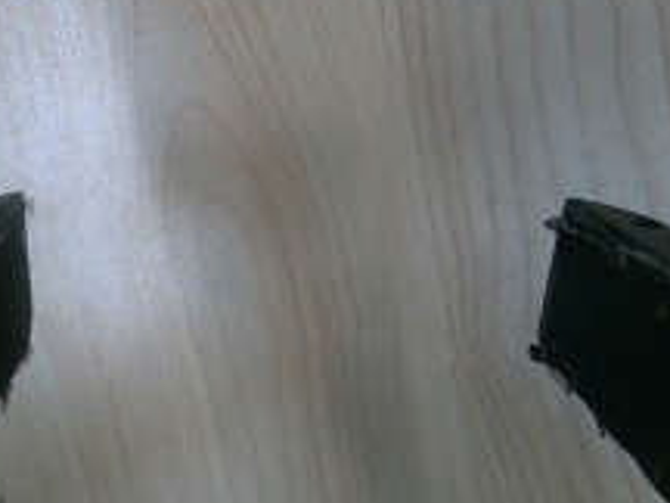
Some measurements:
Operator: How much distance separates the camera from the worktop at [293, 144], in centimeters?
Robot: 14.7 centimetres
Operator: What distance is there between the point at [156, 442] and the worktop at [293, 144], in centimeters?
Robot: 7.8 centimetres
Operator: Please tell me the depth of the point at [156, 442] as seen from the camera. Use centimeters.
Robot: 16.0 centimetres
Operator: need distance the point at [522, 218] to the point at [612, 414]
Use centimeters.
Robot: 6.9 centimetres
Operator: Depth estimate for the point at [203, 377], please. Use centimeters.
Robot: 15.7 centimetres
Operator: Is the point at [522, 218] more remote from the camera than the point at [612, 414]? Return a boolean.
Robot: true
